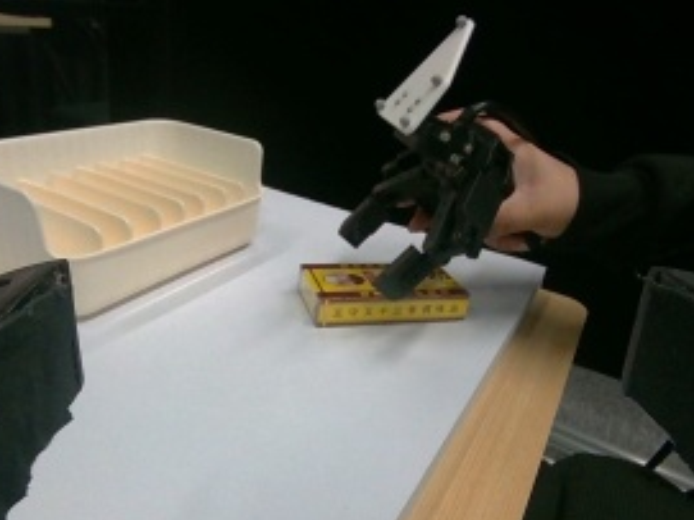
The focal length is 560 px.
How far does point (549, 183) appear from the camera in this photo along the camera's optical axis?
15.67 inches

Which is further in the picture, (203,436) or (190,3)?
(190,3)

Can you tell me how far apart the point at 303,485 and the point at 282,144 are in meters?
1.31

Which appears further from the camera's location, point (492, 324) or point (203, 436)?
point (492, 324)

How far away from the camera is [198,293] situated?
423 mm

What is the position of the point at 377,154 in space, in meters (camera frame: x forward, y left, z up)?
(1.393, -0.072, 0.260)

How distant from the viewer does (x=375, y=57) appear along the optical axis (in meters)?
1.31

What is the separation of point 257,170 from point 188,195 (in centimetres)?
8.7

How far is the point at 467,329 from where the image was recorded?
1.422 feet

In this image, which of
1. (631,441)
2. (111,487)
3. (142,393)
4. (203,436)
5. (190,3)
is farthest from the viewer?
(190,3)

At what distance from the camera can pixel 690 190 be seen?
392mm

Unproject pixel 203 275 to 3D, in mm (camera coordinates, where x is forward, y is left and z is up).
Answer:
(450, 119, -13)

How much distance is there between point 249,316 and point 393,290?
107 millimetres

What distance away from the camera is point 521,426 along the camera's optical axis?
364 mm

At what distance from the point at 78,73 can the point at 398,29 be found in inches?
51.95

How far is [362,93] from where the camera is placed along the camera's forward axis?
135.3 centimetres

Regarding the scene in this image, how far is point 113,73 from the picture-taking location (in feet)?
5.15

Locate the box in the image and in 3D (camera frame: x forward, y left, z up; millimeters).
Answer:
[385,295], at (382, -25, -24)
